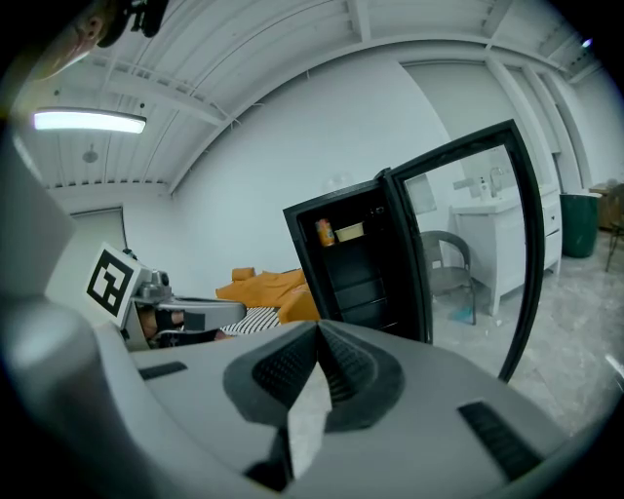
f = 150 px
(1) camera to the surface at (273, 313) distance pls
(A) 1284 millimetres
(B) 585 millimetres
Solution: A
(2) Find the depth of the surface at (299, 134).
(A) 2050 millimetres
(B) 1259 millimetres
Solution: B
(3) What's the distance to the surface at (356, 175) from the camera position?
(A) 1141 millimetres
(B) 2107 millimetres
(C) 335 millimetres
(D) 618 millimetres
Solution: A
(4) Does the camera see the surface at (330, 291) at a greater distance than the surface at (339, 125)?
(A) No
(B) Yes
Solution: A
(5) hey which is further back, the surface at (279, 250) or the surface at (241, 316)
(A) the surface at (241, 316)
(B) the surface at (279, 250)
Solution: B
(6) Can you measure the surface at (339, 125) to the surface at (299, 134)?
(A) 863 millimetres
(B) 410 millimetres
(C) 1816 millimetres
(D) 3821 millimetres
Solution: B
